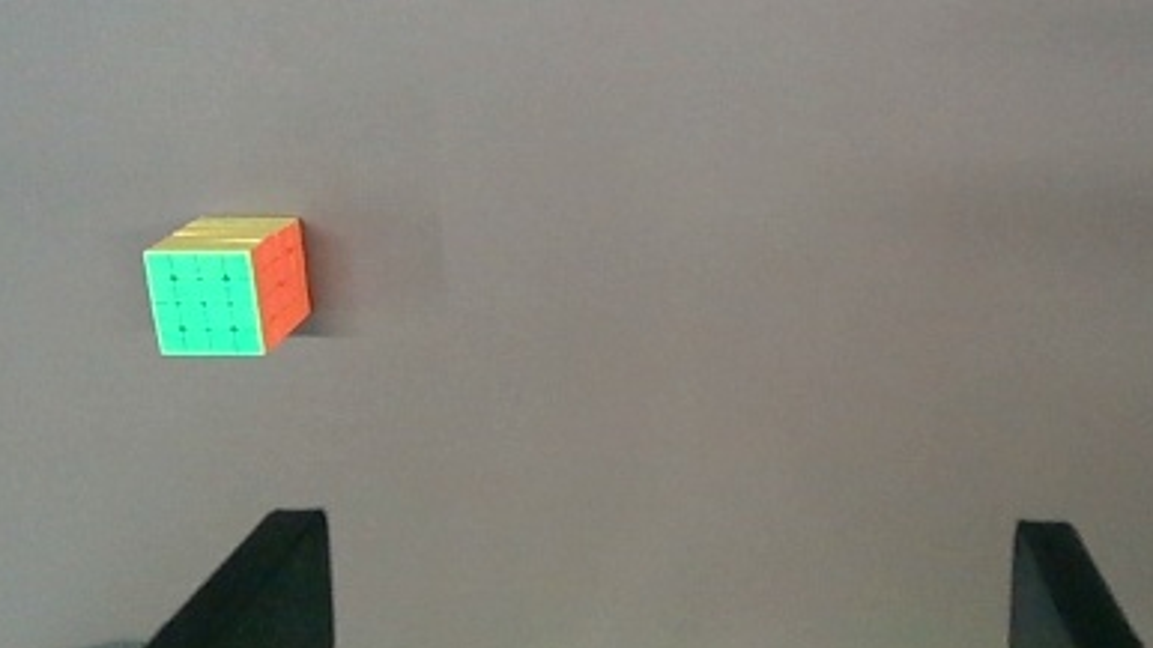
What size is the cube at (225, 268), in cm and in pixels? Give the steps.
True size ≈ 7.6 cm
Edges: (222, 220), (233, 354)
Size in the image = √((233 − 222)² + (354 − 220)²) = 134 px
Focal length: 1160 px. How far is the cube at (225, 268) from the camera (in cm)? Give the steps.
Depth = focal length × true size / size in the image = 1160 × 7.6 / 134 = 65.8 cm
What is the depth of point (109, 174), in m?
0.659
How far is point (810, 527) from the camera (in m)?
0.683
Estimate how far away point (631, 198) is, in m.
0.640
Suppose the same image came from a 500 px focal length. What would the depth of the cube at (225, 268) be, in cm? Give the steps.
Depth = focal length × true size / size in the image = 500 × 7.6 / 134 = 28.4 cm
